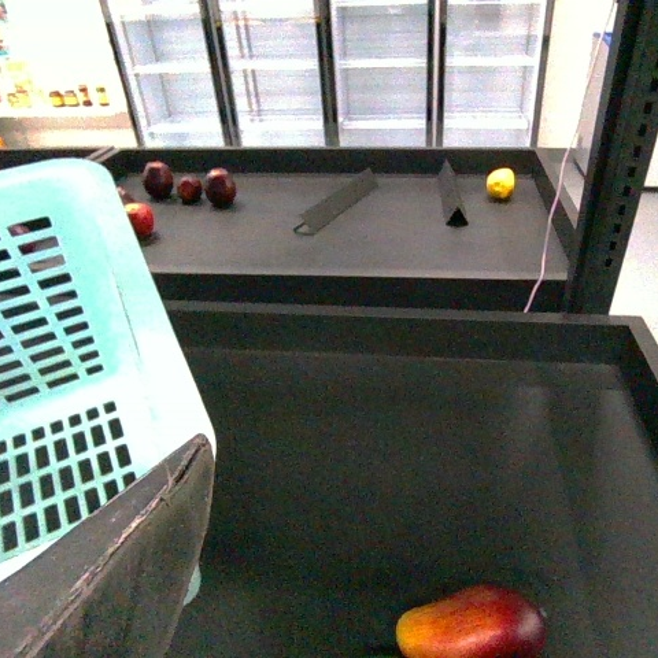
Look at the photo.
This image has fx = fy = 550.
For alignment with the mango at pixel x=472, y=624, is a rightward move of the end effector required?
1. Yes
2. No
1. Yes
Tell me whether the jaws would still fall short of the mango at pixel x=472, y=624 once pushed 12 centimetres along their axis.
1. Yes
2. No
1. Yes
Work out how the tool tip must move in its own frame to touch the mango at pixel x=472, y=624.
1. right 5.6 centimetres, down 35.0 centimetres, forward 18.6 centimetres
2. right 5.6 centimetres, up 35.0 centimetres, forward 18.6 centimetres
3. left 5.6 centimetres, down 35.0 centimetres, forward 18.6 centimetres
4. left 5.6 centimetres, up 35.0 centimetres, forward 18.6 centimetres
1. right 5.6 centimetres, down 35.0 centimetres, forward 18.6 centimetres
